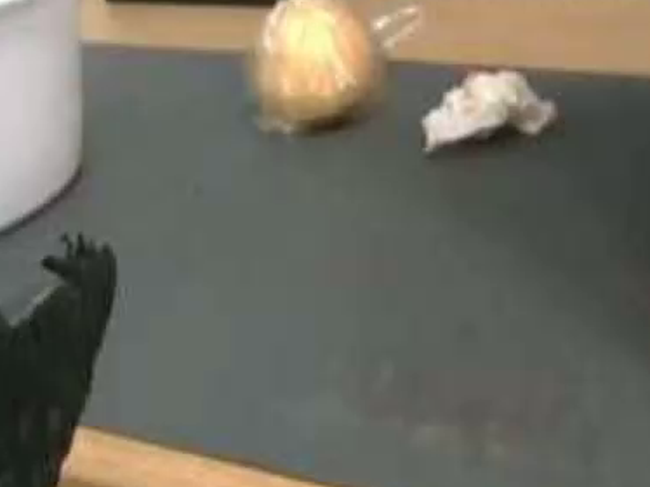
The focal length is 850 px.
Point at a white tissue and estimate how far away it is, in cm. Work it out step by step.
Location: (494, 101)
Endpoints: (424, 117), (541, 97)
Span in pixels = √((541 − 424)² + (117 − 97)²) = 119 px
True span ≈ 7.2 cm
Depth = focal length × true span ÷ span in pixels = 850 × 7.2 ÷ 119 = 51.4 cm
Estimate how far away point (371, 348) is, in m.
0.347
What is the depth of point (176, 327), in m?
0.369
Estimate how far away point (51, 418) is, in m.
0.106
